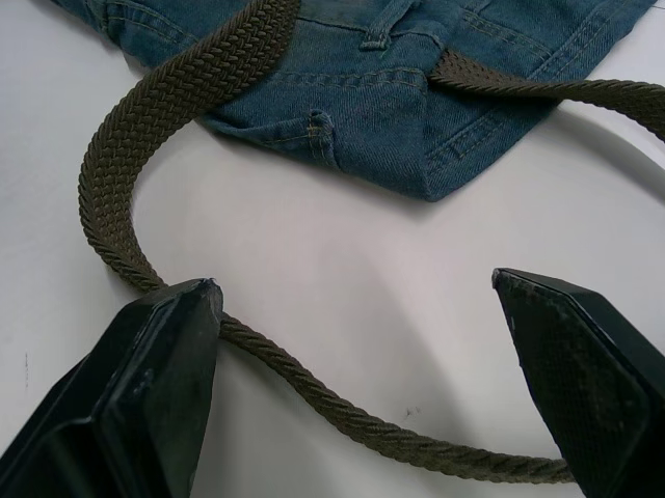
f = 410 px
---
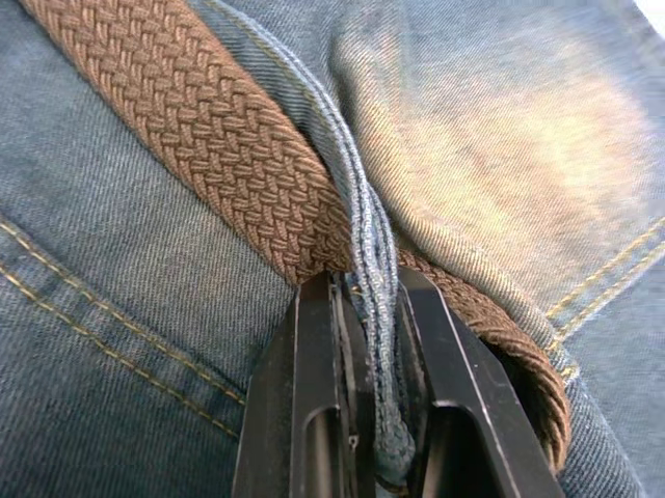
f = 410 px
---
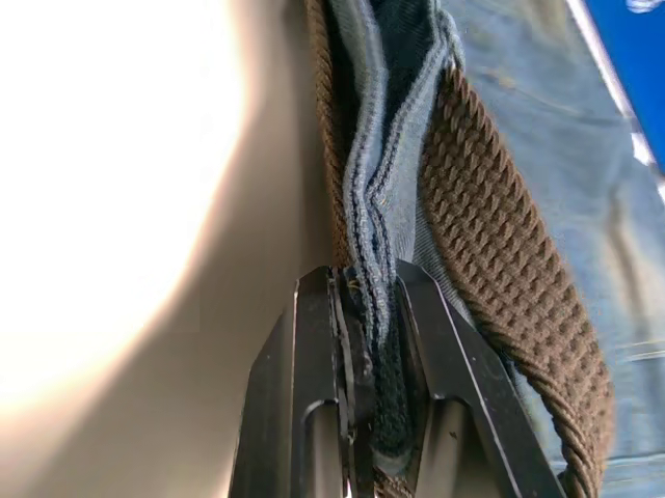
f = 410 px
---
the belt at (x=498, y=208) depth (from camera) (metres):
0.124
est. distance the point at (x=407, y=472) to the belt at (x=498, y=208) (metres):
0.086
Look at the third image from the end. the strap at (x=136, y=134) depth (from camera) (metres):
0.148
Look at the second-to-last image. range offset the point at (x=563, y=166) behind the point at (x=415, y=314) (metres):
0.061
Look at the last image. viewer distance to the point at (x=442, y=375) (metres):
0.060
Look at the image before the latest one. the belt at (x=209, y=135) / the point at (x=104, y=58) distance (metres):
0.029
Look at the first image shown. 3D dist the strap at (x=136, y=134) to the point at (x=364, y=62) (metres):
0.096
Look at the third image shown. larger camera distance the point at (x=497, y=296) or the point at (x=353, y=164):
point at (x=497, y=296)
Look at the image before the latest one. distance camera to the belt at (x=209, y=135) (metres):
0.089
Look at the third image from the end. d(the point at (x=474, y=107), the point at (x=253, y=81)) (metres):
0.094
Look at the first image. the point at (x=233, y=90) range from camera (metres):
0.169
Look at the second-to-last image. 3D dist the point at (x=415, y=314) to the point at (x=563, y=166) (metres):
0.094
